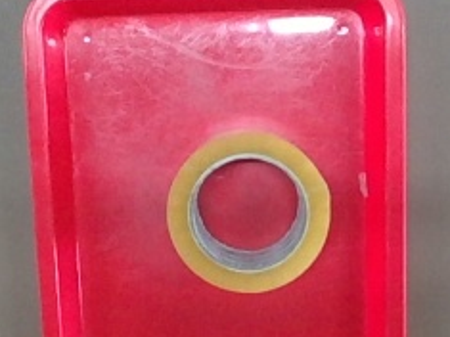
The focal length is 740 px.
Input: If a robot planned a grasp for the tape assuming it was the size of the red tray located at 152,73, would it overestimate or underestimate the object's width?
Output: Overestimate
Input: If arms enter from the left and right edges of the photo and the nearer arm always does the grasp, should the right arm take the red tray located at 152,73?
Output: No
